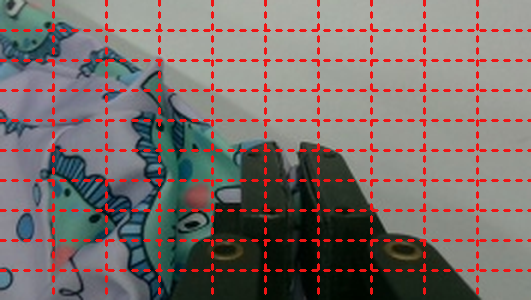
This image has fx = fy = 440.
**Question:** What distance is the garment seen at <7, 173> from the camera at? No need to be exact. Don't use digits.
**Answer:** twelve centimetres

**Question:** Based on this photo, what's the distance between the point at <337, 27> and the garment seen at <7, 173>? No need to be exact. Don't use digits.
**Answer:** sixteen centimetres

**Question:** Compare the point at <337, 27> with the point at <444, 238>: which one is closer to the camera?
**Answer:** the point at <444, 238>

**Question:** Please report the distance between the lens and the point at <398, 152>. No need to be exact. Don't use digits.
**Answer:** eighteen centimetres

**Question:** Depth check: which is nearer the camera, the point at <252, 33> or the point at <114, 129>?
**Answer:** the point at <114, 129>

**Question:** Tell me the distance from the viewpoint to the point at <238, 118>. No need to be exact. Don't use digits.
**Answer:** nineteen centimetres

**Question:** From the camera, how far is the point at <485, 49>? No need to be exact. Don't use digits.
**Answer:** twenty-one centimetres

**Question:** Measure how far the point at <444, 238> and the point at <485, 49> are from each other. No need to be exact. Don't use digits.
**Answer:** ten centimetres

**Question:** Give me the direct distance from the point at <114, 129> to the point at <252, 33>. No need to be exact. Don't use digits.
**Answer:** fourteen centimetres

